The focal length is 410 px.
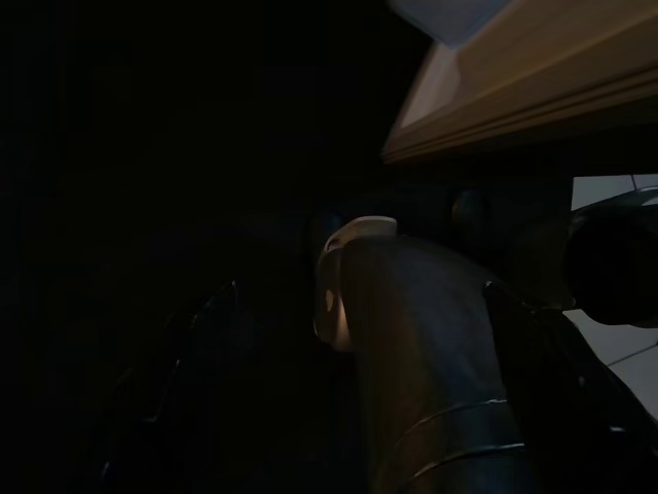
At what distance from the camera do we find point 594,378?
71 mm

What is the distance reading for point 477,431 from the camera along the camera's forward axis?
0.109 metres

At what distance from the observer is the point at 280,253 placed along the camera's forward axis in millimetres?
605

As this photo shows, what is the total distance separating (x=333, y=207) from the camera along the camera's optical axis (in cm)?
61.5

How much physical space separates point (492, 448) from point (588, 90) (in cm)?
14.3

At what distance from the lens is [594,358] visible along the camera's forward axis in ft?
0.246

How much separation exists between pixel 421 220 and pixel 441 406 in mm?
540

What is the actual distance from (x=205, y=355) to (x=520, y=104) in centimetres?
19.9

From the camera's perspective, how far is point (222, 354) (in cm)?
9.9

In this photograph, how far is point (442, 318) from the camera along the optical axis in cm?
15.3

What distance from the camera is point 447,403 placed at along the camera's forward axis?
0.120 m

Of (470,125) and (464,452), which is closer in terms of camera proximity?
(464,452)

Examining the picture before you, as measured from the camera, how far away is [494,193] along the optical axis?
646mm

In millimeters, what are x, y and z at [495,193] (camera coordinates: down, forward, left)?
(-93, 646, -258)

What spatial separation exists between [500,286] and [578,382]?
0.035 metres

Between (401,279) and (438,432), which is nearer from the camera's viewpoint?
(438,432)

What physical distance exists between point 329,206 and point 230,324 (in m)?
0.517

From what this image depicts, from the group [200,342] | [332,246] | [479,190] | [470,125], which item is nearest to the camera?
[200,342]

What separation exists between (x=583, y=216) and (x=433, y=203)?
31.7 cm

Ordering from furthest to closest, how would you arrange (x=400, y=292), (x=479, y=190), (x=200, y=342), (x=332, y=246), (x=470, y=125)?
(x=479, y=190) > (x=332, y=246) > (x=470, y=125) > (x=400, y=292) > (x=200, y=342)

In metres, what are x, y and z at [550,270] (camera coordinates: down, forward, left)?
(0.015, 0.386, -0.207)

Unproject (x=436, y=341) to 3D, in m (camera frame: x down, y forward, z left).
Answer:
(0.030, 0.143, -0.037)
